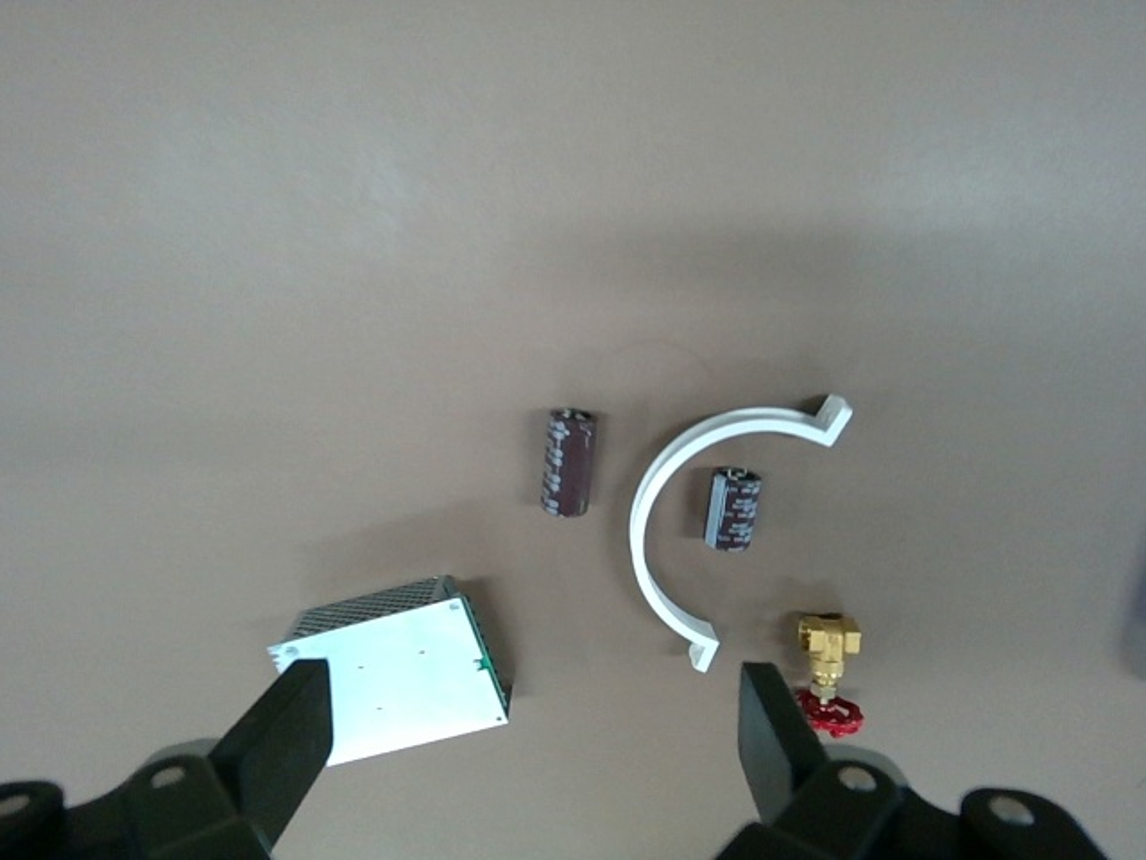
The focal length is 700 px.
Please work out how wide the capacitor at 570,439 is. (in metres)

0.028

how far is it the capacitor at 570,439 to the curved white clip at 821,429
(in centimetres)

15.1

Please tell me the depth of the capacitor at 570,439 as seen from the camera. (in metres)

0.413

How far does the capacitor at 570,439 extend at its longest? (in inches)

2.6

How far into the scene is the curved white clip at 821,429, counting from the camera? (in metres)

0.418

